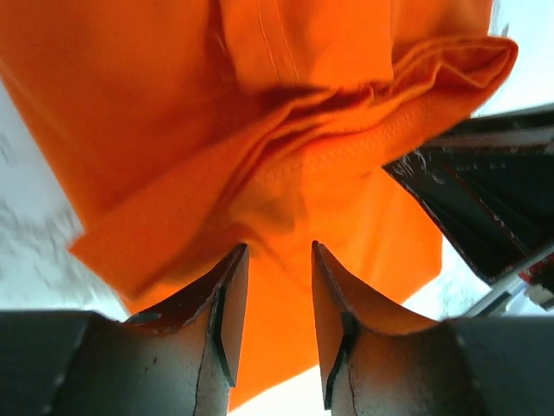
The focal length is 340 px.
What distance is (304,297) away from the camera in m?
0.184

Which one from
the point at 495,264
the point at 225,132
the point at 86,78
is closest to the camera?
the point at 86,78

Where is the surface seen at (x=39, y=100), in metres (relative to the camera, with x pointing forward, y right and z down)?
(0.093, -0.068, -0.030)

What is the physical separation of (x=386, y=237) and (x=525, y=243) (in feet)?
0.277

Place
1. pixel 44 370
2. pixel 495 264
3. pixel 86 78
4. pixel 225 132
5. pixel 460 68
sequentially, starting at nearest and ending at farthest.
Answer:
pixel 44 370
pixel 86 78
pixel 225 132
pixel 495 264
pixel 460 68

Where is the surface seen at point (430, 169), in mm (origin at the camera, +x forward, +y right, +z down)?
(161, 71, -19)

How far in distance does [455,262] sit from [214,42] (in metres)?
0.347

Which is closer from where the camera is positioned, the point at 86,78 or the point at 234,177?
the point at 86,78

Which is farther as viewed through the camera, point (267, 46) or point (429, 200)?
point (429, 200)

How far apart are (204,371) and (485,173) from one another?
13.4 centimetres

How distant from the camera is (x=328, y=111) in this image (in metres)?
0.128

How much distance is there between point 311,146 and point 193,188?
0.158 feet

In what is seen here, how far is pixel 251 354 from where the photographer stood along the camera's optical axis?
7.19 inches

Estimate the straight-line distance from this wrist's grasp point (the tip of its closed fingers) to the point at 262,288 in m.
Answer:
0.029

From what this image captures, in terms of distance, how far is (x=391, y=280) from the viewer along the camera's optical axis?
0.790ft

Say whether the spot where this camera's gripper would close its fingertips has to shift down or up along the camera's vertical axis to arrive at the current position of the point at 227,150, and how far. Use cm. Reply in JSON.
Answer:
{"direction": "up", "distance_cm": 3.9}

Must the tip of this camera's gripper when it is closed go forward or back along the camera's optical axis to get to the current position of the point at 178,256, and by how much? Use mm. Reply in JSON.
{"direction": "back", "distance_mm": 23}

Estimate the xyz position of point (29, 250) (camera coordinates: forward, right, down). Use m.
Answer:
(0.115, -0.086, 0.014)

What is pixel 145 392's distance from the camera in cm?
4.7

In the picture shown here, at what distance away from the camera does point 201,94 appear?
116 millimetres

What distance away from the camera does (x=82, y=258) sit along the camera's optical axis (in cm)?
11.2

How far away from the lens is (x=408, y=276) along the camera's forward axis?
0.251 meters

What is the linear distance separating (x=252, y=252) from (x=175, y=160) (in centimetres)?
5.6

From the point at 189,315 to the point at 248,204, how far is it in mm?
68

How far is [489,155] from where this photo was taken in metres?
0.137

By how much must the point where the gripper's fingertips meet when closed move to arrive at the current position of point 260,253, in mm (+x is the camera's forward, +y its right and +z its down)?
(8, -8, 2)

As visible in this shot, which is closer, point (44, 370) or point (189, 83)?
point (44, 370)
